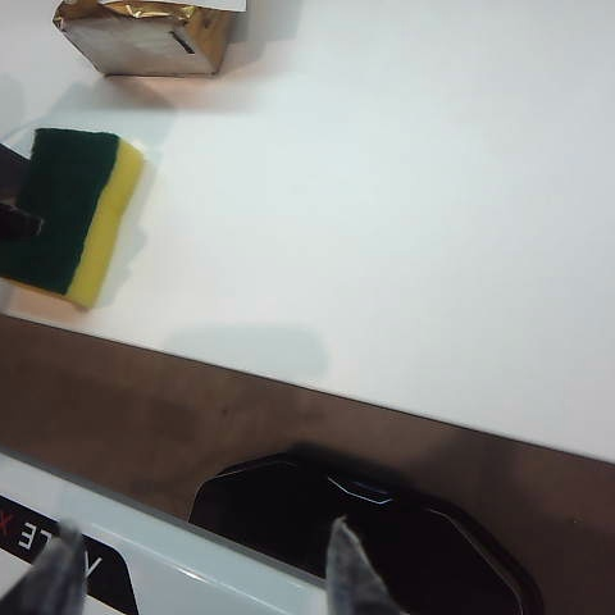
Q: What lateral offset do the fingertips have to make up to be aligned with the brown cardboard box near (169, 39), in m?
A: Something like 0.052 meters to the left.
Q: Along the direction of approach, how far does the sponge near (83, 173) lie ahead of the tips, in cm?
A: About 28.4 centimeters along the axis.
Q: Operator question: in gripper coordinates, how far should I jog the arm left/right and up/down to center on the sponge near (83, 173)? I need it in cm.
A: Move 10.8 centimeters to the left and 3.7 centimeters down.
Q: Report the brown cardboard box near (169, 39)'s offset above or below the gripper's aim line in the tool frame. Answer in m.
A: It's 0.036 meters up in the gripper's frame.
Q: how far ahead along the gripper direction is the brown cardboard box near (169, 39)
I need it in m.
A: 0.310 meters forward.
